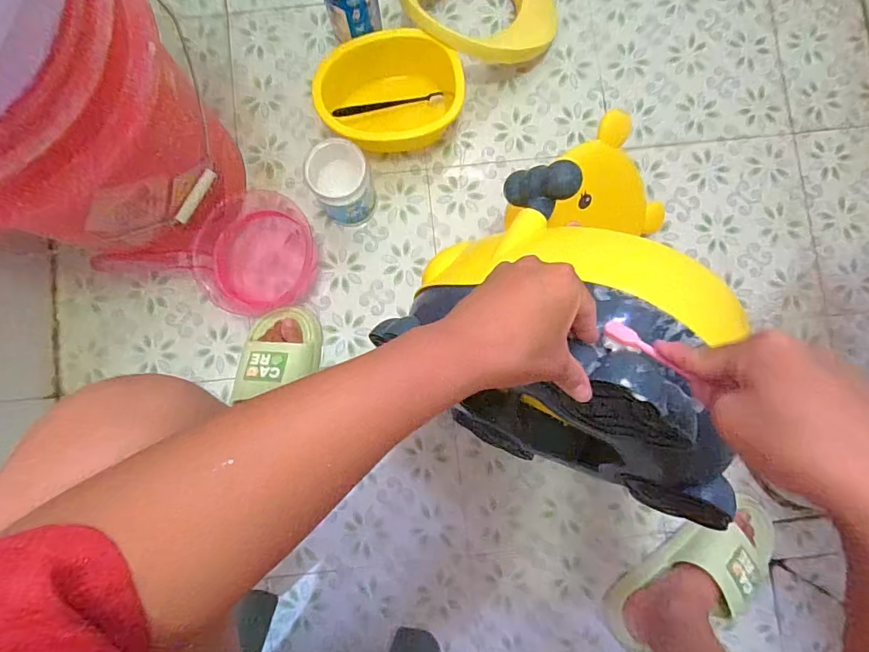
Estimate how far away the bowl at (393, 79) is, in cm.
68.0
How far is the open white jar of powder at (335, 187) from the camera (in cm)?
64.8
